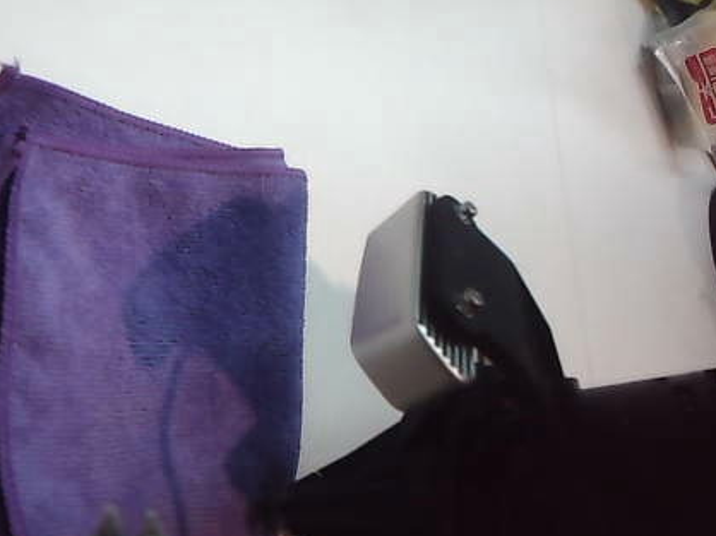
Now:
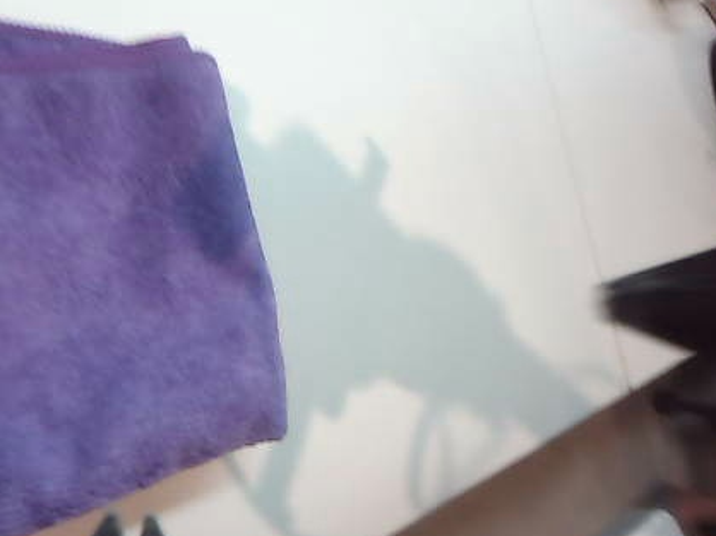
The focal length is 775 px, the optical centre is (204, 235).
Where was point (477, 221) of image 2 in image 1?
hidden
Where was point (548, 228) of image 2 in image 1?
hidden
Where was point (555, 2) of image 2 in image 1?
[578, 134]
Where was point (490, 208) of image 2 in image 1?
hidden
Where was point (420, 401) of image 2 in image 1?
hidden
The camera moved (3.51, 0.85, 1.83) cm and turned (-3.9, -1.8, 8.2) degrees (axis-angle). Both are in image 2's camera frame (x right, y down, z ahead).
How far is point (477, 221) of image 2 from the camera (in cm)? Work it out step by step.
In image 1: hidden, so can't triangulate
Depth ≈ 44.6 cm
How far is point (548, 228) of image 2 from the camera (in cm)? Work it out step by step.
In image 1: hidden, so can't triangulate
Depth ≈ 49.8 cm
